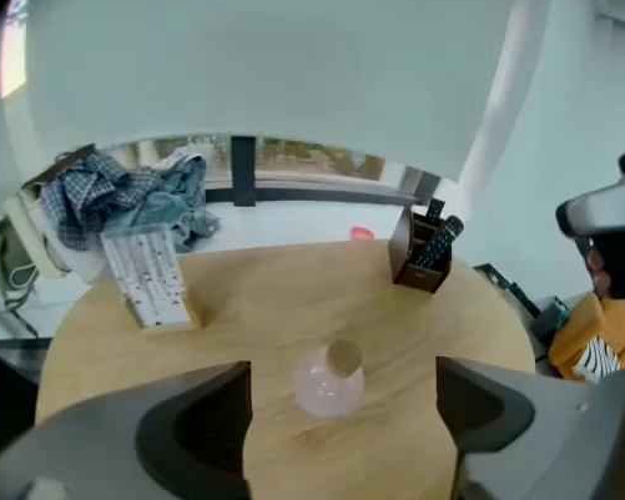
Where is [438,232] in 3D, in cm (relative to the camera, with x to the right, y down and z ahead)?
(24.6, -4.0, 32.1)

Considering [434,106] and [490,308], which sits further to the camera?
[434,106]

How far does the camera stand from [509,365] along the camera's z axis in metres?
0.21

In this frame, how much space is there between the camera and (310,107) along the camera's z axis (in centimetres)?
49.5

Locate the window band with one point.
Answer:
(310, 157)

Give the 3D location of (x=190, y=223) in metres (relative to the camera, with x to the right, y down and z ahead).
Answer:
(-0.315, -0.071, 0.457)

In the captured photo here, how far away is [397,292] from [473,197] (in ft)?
2.65

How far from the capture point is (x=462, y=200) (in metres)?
0.78

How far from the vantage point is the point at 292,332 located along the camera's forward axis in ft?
0.84

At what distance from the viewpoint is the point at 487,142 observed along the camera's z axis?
582 millimetres

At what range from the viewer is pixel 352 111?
51.5cm

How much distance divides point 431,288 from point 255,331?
35.2cm

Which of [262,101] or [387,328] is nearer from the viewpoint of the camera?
[387,328]

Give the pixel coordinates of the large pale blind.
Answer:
[296,65]

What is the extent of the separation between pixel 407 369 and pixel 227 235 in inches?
21.22

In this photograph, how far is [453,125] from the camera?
1.830 feet

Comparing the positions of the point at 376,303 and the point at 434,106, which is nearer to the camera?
the point at 376,303

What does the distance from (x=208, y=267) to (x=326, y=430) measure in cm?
32.0

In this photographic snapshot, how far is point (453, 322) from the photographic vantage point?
0.29 meters
